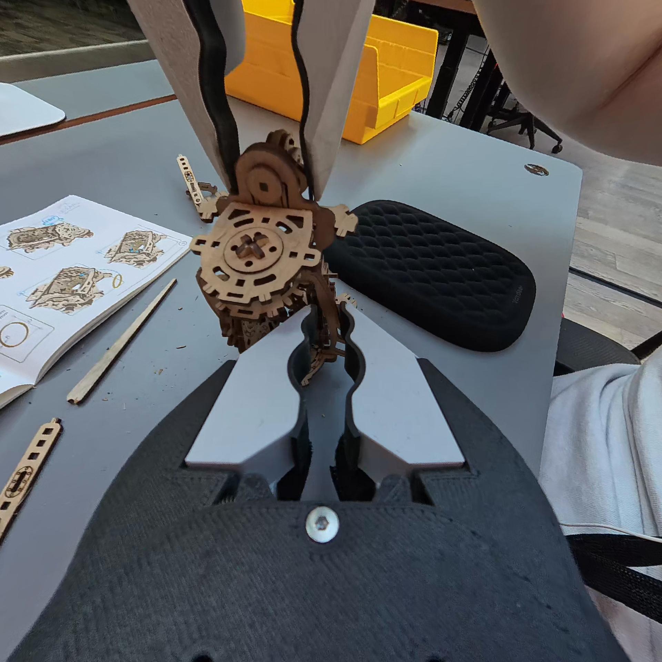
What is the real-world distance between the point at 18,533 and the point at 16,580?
18 mm

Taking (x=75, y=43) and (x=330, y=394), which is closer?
(x=330, y=394)

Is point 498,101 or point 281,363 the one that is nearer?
point 281,363

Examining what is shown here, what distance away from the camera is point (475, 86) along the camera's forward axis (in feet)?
6.490

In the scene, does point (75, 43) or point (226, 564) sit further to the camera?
point (75, 43)

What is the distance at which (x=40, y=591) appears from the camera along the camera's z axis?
11.5cm

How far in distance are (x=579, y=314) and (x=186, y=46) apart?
1728 mm

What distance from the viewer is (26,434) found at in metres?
0.148

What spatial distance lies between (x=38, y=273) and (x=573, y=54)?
1.321 ft

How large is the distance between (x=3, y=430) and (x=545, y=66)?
408 mm

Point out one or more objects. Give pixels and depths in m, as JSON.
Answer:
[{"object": "open instruction booklet", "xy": [71, 268], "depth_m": 0.210}, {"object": "tapered wooden stick", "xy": [121, 340], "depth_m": 0.182}, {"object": "yellow bin", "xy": [376, 79], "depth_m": 0.327}, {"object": "grey table", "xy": [465, 186], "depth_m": 0.364}, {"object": "perforated strip", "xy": [25, 472], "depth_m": 0.137}]

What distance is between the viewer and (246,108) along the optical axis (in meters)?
0.437

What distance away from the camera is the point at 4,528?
123mm

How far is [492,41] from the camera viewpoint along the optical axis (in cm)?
20.1

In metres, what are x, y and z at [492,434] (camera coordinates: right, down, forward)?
(0.041, 0.026, 0.070)

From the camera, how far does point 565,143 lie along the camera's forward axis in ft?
8.684

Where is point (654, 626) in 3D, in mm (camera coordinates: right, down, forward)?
(145, 133, 125)

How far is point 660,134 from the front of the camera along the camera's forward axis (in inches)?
7.85
